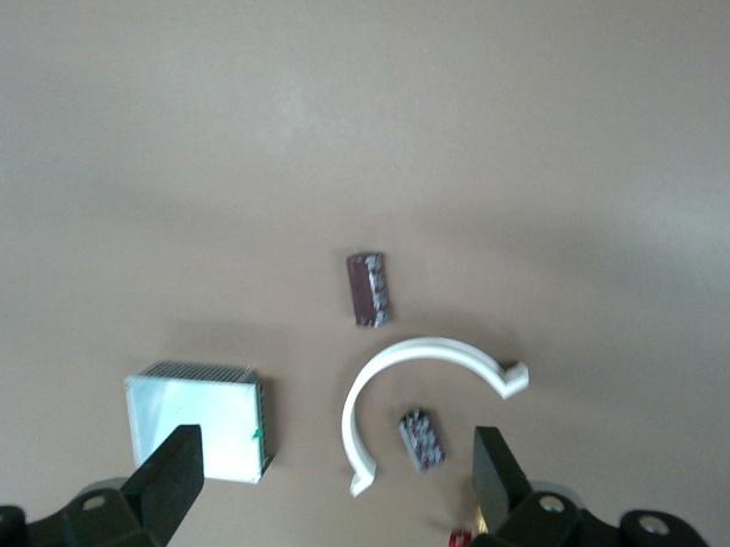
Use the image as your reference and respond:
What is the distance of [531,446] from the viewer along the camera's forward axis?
42.2cm

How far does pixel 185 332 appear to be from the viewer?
1.494 feet

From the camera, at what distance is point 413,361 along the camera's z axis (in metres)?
0.424

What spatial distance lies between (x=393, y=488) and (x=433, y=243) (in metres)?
0.248

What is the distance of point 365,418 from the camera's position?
44.4 centimetres

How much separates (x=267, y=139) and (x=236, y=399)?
0.235 m

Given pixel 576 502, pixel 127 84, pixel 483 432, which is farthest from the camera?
pixel 127 84

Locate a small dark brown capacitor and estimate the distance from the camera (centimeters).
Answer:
(369, 288), 39.0 centimeters

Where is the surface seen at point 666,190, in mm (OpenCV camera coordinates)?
(238, -66, 360)

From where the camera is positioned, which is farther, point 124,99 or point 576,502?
point 124,99

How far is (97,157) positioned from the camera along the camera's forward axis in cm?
43.2

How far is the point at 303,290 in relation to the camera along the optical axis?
1.399 ft

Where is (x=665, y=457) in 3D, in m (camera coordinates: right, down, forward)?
(0.267, 0.164, 0.403)

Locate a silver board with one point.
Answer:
(198, 421)

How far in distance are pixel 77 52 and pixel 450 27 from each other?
0.331 meters

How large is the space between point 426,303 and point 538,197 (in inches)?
5.08

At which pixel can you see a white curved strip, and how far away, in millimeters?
(382,362), 406 millimeters

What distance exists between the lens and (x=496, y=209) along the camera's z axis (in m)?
0.384

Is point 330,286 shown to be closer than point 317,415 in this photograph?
Yes

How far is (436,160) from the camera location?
1.259ft
